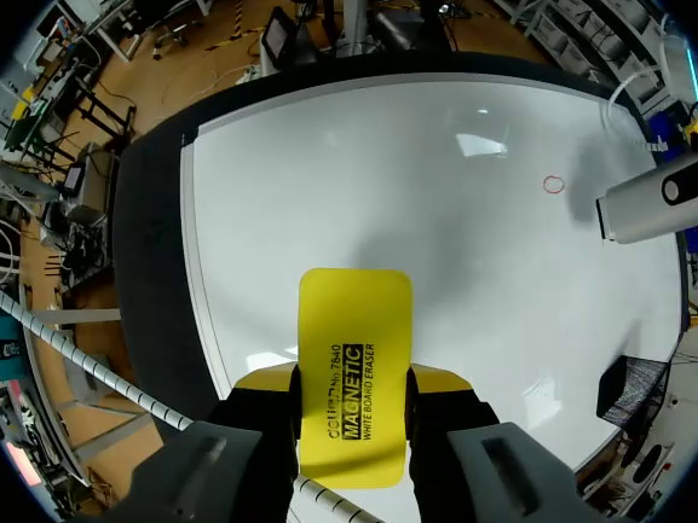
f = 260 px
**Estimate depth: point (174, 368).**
19.3 cm

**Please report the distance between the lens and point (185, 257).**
20.3 cm

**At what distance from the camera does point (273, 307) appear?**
19.6 cm

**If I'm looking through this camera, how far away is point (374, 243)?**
20.0 cm

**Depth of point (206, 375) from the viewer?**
19.1 cm

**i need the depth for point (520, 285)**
19.4 cm

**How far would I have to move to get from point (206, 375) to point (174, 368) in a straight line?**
4.1 cm

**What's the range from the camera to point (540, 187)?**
20.3 cm

